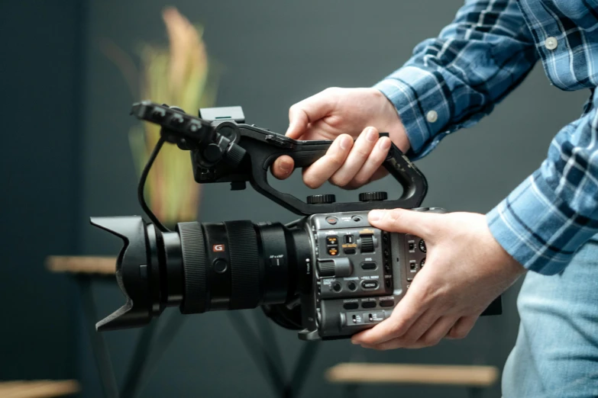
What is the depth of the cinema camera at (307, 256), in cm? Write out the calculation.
Edges: (92, 225), (424, 240)
True span ≈ 29.8 cm
Apparent span = √((424 − 92)² + (240 − 225)²) = 332 px
Focal length ≈ 1500 px
Depth = focal length × true span ÷ apparent span = 1500 × 29.8 ÷ 332 = 134.6 cm
